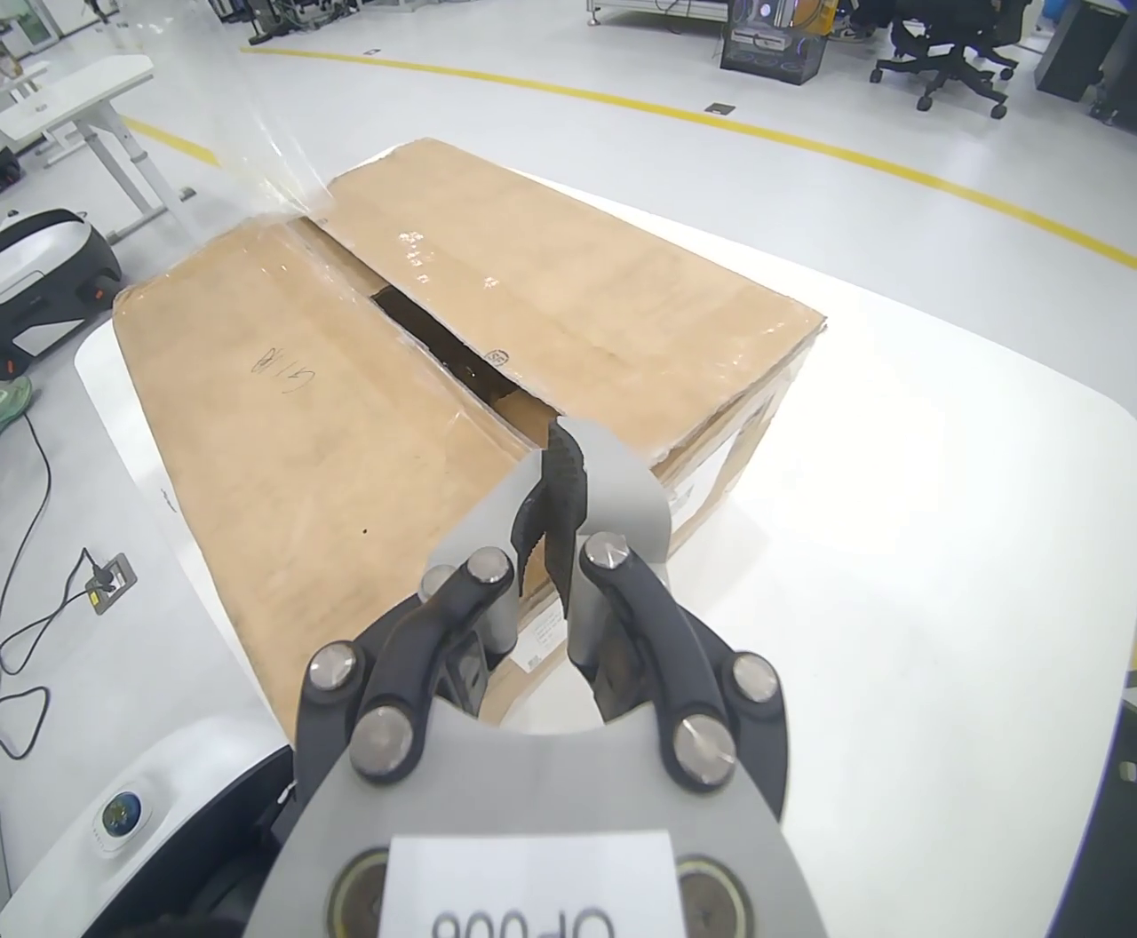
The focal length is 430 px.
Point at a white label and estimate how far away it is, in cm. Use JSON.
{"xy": [598, 884], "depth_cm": 4.4}
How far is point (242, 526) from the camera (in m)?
0.154
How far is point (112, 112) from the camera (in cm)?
117.5
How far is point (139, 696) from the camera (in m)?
0.845
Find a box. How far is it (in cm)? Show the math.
Position in the image: (337, 379)
Edge pixels: (185, 516), (709, 263)
Apparent span = √((709 − 185)² + (516 − 263)²) = 582 px
True span ≈ 24.4 cm
Depth = focal length × true span / apparent span = 430 × 24.4 / 582 = 18.0 cm
